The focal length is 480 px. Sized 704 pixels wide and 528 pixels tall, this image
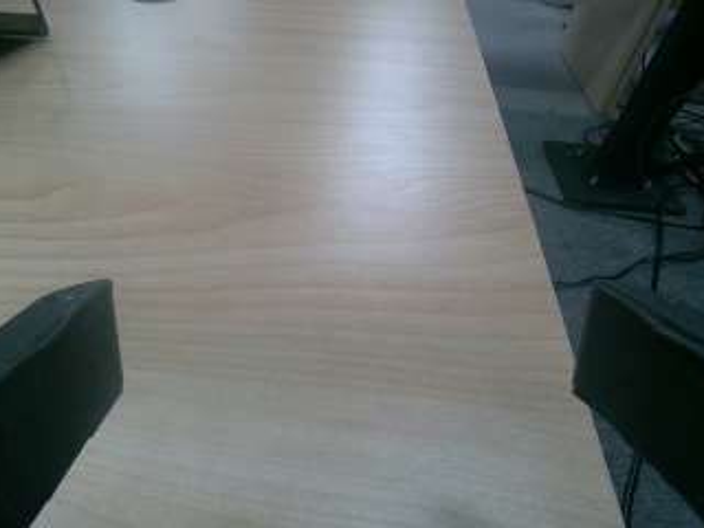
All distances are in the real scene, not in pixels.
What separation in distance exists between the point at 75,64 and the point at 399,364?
272 millimetres

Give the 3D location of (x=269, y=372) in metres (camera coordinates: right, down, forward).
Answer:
(-0.025, 0.033, 0.143)

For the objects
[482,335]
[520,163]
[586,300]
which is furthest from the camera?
[520,163]

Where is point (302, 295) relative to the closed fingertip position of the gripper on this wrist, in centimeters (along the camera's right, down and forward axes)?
(-1.6, 0.5, 5.3)

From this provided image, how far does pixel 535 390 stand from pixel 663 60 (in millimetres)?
1255

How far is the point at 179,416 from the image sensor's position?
0.430 ft

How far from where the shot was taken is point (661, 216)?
127.3 cm

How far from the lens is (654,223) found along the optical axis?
4.142ft

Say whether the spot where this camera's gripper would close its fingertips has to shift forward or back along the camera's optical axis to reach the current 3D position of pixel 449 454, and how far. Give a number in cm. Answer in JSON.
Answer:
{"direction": "forward", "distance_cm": 1.9}

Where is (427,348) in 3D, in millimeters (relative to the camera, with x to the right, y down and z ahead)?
(24, 27, 155)

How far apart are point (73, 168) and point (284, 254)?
0.369 ft

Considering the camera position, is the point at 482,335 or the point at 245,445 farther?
the point at 482,335

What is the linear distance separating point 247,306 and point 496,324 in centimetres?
8.3

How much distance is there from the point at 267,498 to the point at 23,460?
72mm

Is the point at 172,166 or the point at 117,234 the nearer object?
the point at 117,234

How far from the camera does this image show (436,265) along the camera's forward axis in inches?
7.14

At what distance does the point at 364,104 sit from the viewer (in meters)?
0.264

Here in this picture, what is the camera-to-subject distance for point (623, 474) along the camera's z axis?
0.809 m

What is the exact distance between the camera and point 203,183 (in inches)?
8.07

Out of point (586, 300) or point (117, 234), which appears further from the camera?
point (586, 300)

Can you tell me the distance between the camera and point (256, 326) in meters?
0.155

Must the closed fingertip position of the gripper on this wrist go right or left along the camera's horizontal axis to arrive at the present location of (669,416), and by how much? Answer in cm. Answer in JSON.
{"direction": "right", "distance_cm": 4.9}

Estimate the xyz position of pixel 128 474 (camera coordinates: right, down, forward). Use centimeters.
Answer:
(-5.8, 5.5, 11.9)

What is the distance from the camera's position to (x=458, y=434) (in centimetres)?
13.6

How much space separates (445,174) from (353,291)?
8.4 centimetres

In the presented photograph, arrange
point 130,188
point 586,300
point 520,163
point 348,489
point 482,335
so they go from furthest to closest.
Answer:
point 520,163 → point 586,300 → point 130,188 → point 482,335 → point 348,489

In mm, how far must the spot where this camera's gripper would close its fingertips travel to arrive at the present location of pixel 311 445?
47
